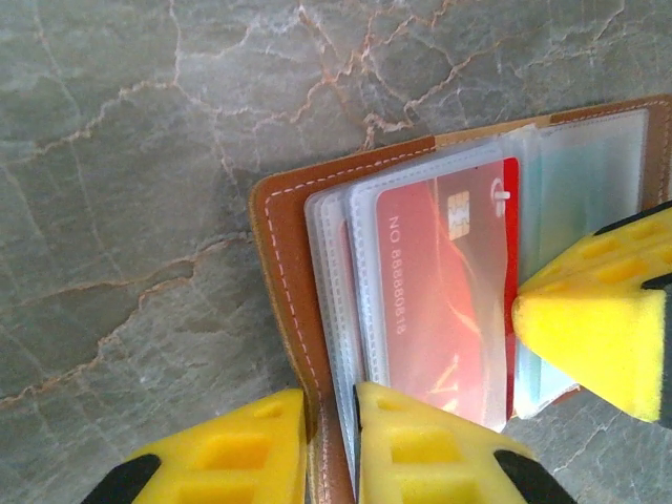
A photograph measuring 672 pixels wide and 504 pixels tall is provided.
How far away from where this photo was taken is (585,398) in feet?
0.598

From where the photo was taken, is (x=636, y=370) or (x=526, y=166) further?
(x=526, y=166)

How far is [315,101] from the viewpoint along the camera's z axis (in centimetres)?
9.5

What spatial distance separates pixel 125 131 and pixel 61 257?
2.7cm

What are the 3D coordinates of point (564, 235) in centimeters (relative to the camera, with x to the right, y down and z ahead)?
(7.7, -0.6, 13.5)

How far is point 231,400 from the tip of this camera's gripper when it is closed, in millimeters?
27

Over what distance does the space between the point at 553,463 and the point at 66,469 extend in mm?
189

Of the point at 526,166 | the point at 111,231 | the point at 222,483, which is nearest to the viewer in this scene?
the point at 222,483

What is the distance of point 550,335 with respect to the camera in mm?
113

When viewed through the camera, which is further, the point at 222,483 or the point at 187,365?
the point at 187,365

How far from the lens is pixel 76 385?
8.5cm

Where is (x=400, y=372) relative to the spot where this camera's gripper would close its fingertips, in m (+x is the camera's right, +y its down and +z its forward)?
(0.015, -0.006, 0.005)

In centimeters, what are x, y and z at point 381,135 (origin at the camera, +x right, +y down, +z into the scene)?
(1.3, -3.0, 10.5)

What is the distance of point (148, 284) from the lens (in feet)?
0.285

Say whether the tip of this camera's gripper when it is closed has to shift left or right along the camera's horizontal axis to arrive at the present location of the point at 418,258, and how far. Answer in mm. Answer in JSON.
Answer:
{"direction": "right", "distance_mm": 19}

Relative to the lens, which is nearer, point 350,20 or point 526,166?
point 350,20

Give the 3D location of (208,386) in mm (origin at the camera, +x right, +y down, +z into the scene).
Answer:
(-29, 32, 98)

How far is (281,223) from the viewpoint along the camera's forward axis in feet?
0.287

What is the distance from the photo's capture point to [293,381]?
109mm

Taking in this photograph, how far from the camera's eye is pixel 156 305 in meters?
0.088

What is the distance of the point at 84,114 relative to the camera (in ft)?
0.246

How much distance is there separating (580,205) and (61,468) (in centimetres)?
16.2

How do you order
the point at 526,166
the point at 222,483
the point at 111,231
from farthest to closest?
the point at 526,166 → the point at 111,231 → the point at 222,483

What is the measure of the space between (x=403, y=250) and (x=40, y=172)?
2.85 inches

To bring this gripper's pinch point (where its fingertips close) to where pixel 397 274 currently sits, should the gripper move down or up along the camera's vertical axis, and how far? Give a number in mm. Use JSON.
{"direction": "up", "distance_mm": 30}

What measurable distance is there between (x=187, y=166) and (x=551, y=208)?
109 mm
